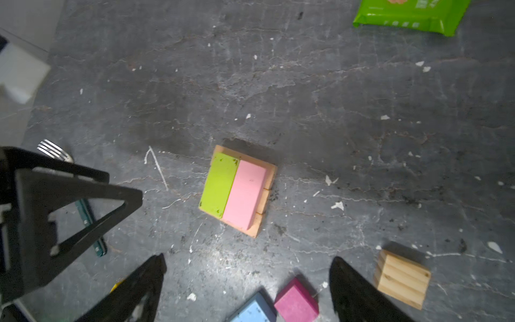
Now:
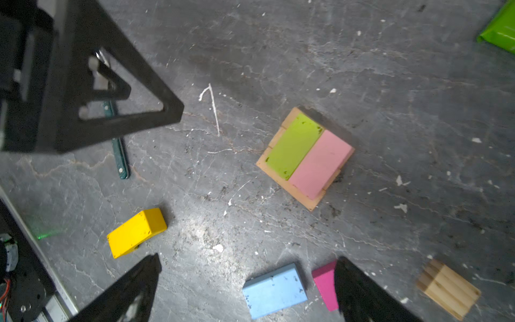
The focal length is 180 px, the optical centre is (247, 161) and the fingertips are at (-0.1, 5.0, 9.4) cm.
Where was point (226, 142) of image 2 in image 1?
[175, 193]
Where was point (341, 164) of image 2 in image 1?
[264, 185]
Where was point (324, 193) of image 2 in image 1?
[261, 217]
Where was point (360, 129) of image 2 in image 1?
[280, 143]
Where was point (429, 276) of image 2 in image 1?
[379, 269]
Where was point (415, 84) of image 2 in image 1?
[315, 85]
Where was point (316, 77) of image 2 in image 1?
[231, 109]
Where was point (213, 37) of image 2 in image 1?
[143, 104]
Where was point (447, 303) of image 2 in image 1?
[402, 294]
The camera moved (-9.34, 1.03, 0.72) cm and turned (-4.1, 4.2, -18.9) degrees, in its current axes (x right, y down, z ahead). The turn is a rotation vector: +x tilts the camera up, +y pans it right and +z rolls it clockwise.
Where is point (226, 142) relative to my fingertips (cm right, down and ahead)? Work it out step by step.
Match in image 1: (175, 193)
Lens distortion: small
Corrected for the turn = (175, 193) rotated by (4.1, -4.2, 18.9) degrees = (155, 153)
Disparity in x = 155 - 226 = -71 px
Pixels from centre = 155 - 247 = -92 px
Depth = (focal length * move right - pixels from centre * move ahead) / disparity = (180 * (-9.34) - (-92) * 0.72) / (-71) = (-1681.2 - (-66.24)) / (-71) = -1614.96 / (-71) = 22.7 cm
Right of the camera = (x - centre x) * depth / focal length = (226 - 247) * 22.7 / 180 = -2.6 cm
Down from the camera = (y - centre y) * depth / focal length = (142 - 161) * 22.7 / 180 = -2.4 cm
From the fingertips = (right, down, depth) - fingertips = (-2.6, -2.4, 22.7) - (-0.1, 5.0, 9.4) = (-2.5, -7.4, 13.3) cm
Between the fingers? no
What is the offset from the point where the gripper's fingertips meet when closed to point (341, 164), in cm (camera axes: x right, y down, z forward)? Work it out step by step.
Match in image 1: (264, 185)
Lens distortion: small
Corrected for the turn = (264, 185) rotated by (4.1, -4.2, 18.9) degrees = (244, 174)
Disparity in x = 244 - 341 = -97 px
Pixels from centre = 244 - 247 = -3 px
Depth = (focal length * move right - pixels from centre * move ahead) / disparity = (180 * (-9.34) - (-3) * 0.72) / (-97) = (-1681.2 - (-2.16)) / (-97) = -1679.04 / (-97) = 17.3 cm
Right of the camera = (x - centre x) * depth / focal length = (341 - 247) * 17.3 / 180 = 9.0 cm
Down from the camera = (y - centre y) * depth / focal length = (164 - 161) * 17.3 / 180 = 0.3 cm
From the fingertips = (right, down, depth) - fingertips = (9.0, 0.3, 17.3) - (-0.1, 5.0, 9.4) = (9.1, -4.7, 7.9) cm
Between the fingers? no
